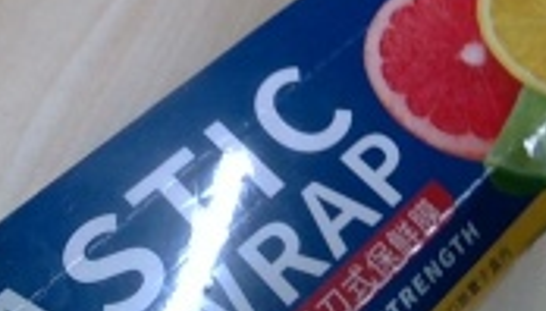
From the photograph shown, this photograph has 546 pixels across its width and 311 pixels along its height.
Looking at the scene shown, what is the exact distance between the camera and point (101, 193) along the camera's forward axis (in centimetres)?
8.6

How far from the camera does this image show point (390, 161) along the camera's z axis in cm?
9.1

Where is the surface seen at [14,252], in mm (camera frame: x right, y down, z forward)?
(-32, 12, 83)

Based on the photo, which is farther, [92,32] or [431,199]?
[92,32]

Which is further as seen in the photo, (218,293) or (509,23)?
(509,23)

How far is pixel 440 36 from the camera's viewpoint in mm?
97

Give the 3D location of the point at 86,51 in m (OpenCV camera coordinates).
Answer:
(-0.043, -0.024, 0.153)

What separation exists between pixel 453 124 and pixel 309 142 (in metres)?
0.019

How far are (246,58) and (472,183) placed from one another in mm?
33

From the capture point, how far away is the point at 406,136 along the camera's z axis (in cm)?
9.2

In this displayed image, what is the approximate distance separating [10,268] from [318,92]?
0.150 ft

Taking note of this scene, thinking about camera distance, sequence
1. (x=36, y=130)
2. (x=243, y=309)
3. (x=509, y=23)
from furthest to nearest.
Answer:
(x=36, y=130)
(x=509, y=23)
(x=243, y=309)

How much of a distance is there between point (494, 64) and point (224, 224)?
0.045 meters

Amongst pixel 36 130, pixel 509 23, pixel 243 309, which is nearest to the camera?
pixel 243 309

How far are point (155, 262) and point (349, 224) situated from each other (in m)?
0.024

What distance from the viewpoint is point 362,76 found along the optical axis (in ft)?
0.308

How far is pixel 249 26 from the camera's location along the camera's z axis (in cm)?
16.3

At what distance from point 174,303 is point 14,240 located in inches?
0.86

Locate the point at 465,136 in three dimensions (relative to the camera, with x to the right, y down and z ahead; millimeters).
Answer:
(24, -3, 93)

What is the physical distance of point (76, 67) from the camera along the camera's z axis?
0.496 ft

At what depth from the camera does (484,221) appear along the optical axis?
3.59 inches

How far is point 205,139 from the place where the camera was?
8.9cm
